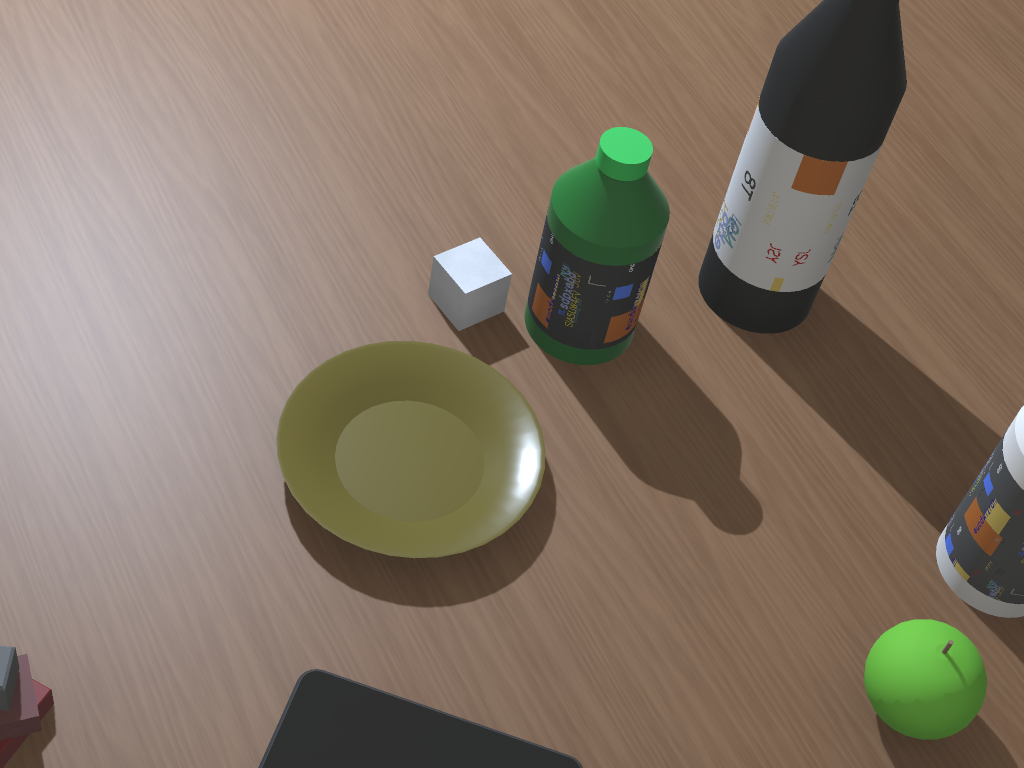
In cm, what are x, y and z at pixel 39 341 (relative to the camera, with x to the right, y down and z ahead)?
(-27.6, -2.5, 92.3)

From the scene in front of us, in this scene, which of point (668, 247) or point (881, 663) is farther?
point (668, 247)

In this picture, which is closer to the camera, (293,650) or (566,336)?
(293,650)

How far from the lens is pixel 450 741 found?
0.792m

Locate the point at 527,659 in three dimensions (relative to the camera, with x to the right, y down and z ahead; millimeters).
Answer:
(8, 146, 837)

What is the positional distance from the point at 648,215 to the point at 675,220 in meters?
0.173

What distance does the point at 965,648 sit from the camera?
32.06 inches

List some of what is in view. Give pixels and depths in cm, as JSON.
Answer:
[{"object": "block", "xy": [469, 283], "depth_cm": 95.3}, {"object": "bottle", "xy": [597, 252], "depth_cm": 89.5}]

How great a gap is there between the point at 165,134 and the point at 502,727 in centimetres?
47.1

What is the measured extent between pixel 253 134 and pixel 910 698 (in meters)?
0.558

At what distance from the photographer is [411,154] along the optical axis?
1067 millimetres

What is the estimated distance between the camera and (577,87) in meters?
1.136

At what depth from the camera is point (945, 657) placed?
807 millimetres

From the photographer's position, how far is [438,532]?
86.6 centimetres

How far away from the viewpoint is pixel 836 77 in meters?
0.859

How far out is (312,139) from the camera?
1.063 m

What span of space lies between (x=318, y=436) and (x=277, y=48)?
1.145 feet

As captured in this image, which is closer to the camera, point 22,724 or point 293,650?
point 22,724
